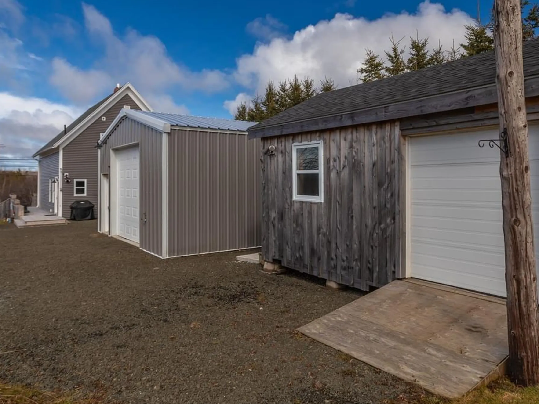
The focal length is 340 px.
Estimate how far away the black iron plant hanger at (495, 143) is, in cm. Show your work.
Edges: (477, 143), (508, 143)
Real size ≈ 24.6 cm
Size in the image = 508 - 477 = 31 px
Depth = focal length * real size / size in the image = 340 * 24.6 / 31 = 269.8 cm
